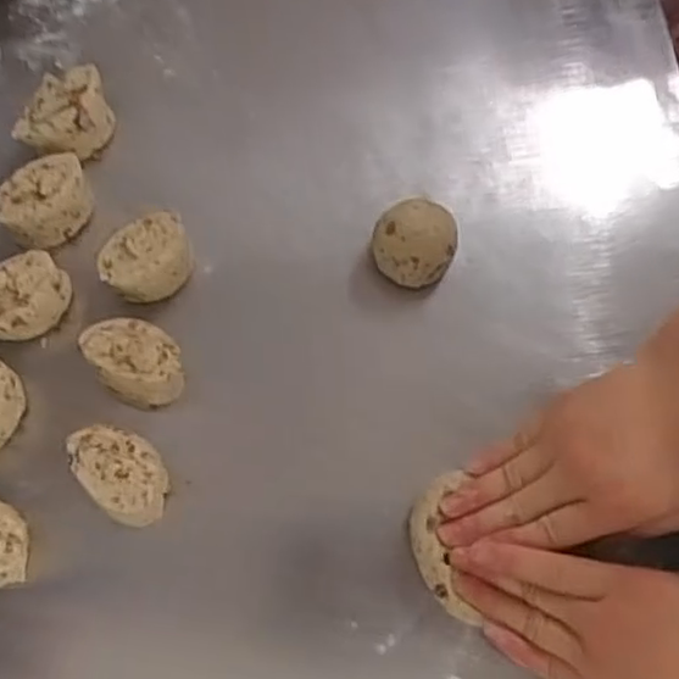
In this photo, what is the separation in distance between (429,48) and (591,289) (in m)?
0.209

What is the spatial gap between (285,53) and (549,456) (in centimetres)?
33.2

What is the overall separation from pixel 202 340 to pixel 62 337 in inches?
3.51

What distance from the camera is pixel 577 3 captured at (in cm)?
58.9

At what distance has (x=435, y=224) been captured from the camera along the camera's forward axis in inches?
18.57

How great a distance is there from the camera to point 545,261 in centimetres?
52.2

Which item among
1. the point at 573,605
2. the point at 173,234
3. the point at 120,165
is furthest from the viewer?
the point at 120,165

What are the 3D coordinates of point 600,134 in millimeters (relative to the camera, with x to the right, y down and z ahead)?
(184, -145, 568)

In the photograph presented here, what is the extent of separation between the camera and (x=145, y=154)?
54.2 cm

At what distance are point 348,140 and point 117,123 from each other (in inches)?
6.32

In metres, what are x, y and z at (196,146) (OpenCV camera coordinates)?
(-0.100, -0.134, 0.545)

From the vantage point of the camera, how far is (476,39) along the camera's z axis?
22.74 inches

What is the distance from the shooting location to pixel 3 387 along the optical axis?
445 millimetres

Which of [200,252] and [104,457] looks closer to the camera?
[104,457]

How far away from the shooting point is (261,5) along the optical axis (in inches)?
22.65

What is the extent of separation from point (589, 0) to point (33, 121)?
0.407 m

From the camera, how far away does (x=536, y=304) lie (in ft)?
1.690

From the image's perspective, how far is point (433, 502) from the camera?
1.473 feet

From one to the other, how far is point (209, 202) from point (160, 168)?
0.044m

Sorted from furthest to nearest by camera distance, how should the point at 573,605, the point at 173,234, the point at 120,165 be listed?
the point at 120,165 → the point at 173,234 → the point at 573,605

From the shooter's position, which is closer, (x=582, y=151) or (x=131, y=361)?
(x=131, y=361)

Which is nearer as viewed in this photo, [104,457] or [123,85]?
[104,457]

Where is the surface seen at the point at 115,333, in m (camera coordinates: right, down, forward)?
(-0.128, -0.004, 0.447)
